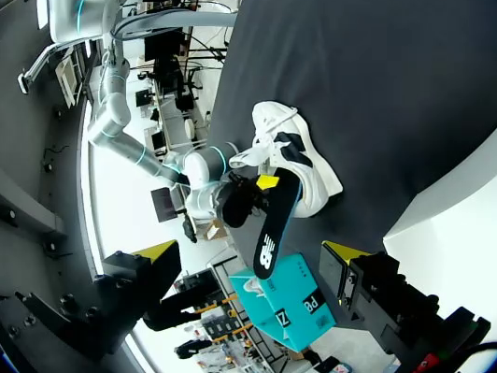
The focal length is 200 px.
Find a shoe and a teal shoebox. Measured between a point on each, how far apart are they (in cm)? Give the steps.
Shoe: at (282, 141), depth ~ 38.8 cm
Teal shoebox: at (292, 312), depth ~ 43.2 cm
Difference across the image ~ 45.3 cm
Depth difference = 43.2 - 38.8 = 4.4 cm
Distance = sqrt(difference across the image**2 + depth difference**2) = sqrt(45.3**2 + 4.4**2) = 45.5 cm
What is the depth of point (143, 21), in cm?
62.3
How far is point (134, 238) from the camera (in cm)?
282.5
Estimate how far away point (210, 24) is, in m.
0.821
